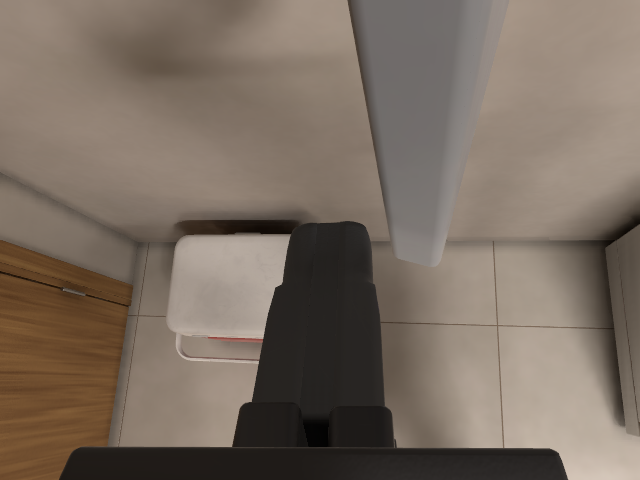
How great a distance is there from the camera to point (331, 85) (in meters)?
0.72

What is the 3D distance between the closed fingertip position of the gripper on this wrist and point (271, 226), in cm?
129.6

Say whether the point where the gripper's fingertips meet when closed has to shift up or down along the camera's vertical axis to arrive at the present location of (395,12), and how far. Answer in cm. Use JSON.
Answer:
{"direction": "up", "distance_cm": 2.6}

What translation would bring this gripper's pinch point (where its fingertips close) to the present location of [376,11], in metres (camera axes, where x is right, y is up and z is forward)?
(0.003, 0.026, -0.078)

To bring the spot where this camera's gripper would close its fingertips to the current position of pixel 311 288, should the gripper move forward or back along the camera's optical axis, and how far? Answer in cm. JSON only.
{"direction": "back", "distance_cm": 2.4}

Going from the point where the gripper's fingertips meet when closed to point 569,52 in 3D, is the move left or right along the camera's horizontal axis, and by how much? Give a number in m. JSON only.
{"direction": "right", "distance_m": 0.317}

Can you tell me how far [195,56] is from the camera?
0.67m

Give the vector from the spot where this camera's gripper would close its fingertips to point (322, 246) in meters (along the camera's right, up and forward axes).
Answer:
(-0.003, 0.000, -0.013)

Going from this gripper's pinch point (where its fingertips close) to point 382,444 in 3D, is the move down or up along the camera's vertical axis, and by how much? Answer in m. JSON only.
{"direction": "down", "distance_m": 0.030}

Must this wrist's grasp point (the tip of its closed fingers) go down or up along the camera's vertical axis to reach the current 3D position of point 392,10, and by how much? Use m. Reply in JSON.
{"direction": "up", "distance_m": 0.026}

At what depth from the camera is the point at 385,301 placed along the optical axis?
145.7cm

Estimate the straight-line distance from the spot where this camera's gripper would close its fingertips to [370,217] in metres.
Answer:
1.18

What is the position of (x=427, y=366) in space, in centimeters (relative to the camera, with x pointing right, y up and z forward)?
(30.6, -36.0, 138.4)

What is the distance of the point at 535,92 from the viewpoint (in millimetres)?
713

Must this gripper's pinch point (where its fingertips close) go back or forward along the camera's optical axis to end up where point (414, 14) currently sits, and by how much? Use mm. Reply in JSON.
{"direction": "back", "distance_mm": 79}

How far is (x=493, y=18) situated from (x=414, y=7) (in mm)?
18

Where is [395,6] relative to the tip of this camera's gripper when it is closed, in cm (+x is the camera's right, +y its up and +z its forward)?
(0.5, 2.6, -7.9)

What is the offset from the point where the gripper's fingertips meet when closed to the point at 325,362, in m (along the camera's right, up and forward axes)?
(-0.002, -0.021, -0.039)
